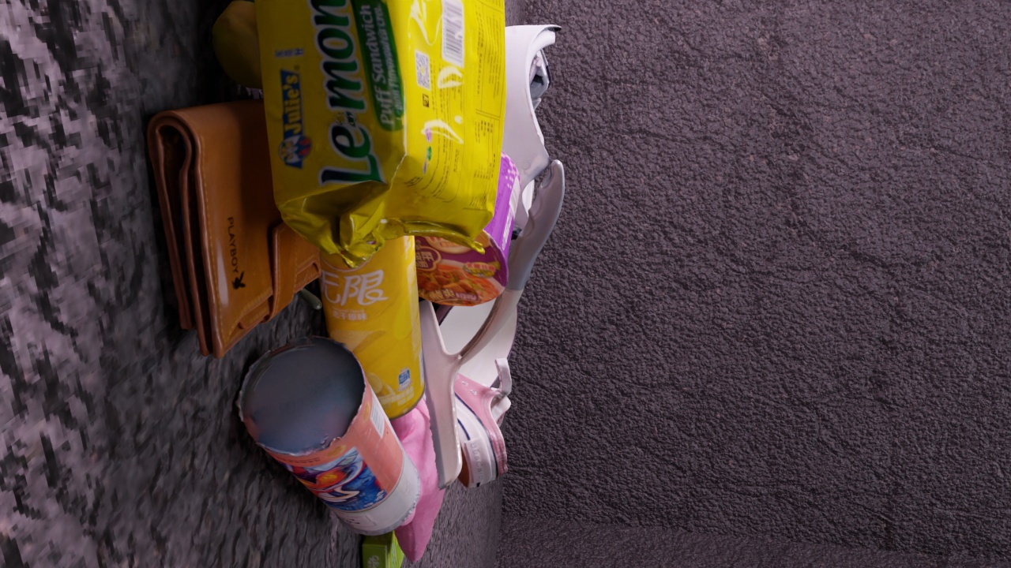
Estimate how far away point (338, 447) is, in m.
0.442
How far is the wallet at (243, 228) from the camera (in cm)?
35.9
